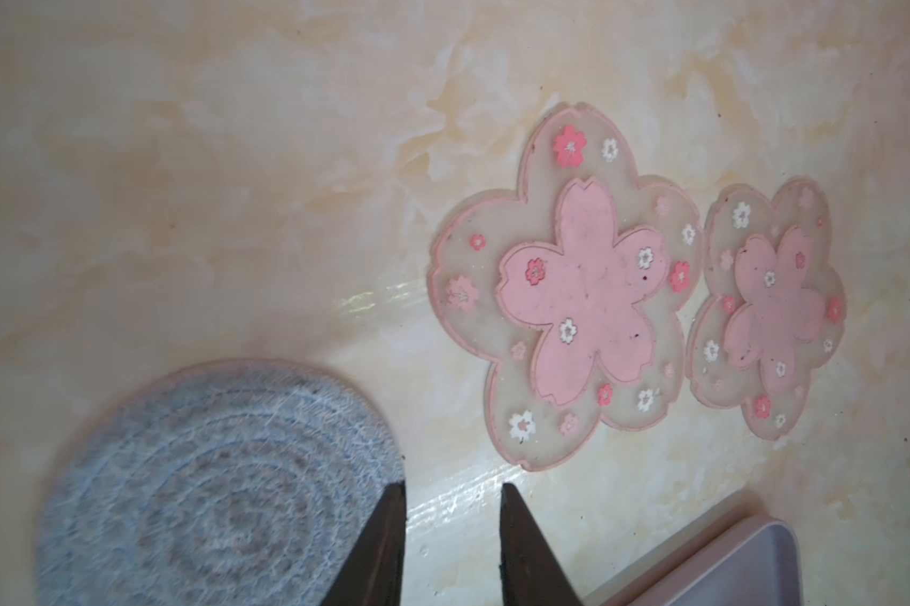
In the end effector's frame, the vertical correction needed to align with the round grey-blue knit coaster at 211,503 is 26 millimeters down.
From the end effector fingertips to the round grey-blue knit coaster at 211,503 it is 86 millimeters.
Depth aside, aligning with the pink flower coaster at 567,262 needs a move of 56 millimeters to the right and 25 millimeters up.
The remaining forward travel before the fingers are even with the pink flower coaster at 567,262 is 94 millimeters.
